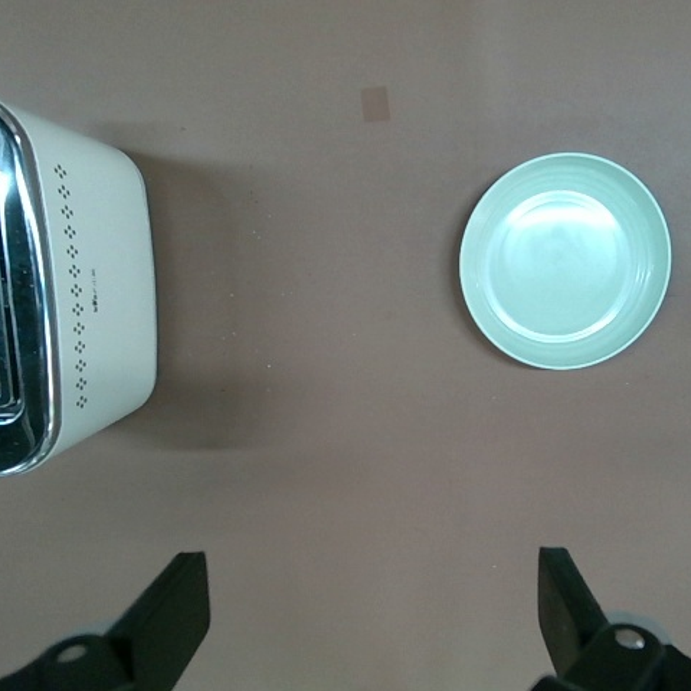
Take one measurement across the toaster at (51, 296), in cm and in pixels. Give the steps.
True size ≈ 22.9 cm
Edge pixels: (51, 123), (51, 457)
Size in pixels = 457 - 123 = 334 px
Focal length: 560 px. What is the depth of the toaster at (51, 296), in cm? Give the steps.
Depth = focal length × true size / size in pixels = 560 × 22.9 / 334 = 38.4 cm
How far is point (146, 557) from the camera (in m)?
0.57
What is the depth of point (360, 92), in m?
0.51
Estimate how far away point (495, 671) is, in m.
0.60
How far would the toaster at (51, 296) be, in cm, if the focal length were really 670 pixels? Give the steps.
Depth = focal length × true size / size in pixels = 670 × 22.9 / 334 = 45.9 cm
